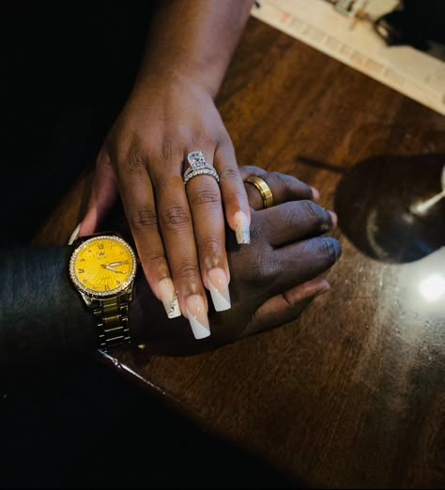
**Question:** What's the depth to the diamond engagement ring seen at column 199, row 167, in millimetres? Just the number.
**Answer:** 294

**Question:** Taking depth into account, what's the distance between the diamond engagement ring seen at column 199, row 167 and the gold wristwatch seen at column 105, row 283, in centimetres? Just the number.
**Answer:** 8.8

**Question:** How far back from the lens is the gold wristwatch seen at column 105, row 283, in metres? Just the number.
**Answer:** 0.281

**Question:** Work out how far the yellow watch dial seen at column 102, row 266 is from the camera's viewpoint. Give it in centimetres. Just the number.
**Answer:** 28.4

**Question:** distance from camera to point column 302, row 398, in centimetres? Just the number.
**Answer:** 28.8

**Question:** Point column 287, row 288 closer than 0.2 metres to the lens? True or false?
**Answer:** False.

